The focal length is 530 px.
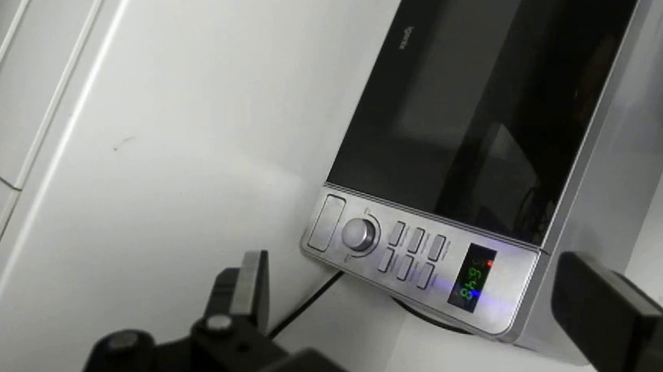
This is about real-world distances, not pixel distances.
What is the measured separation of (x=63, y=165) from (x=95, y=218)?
50 millimetres

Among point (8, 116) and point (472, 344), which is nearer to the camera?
point (8, 116)

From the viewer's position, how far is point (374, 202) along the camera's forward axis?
52.7 centimetres

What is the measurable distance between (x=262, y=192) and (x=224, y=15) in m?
0.172

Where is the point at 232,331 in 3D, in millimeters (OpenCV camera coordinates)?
(-21, 31, 110)

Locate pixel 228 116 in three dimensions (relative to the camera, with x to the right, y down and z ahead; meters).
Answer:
(-0.094, -0.063, 0.478)

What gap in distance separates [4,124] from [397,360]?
60.3cm

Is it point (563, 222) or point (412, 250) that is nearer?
point (563, 222)

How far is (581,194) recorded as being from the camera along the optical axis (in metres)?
0.446

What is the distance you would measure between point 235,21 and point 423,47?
205mm

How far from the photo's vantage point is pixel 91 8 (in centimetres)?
42.3

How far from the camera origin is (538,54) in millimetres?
481

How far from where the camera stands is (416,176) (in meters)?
0.508

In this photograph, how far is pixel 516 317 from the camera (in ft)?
1.349

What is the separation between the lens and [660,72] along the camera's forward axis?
1.762 ft

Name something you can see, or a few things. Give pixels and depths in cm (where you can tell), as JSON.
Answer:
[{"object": "dark glass door", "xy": [475, 83]}, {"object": "silver microwave", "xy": [620, 130], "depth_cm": 48.5}, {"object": "round knob", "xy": [357, 234], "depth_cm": 51.3}, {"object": "lit green display", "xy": [473, 278], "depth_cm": 44.1}]

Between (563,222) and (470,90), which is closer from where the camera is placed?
(563,222)

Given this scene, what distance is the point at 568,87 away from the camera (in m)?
0.453
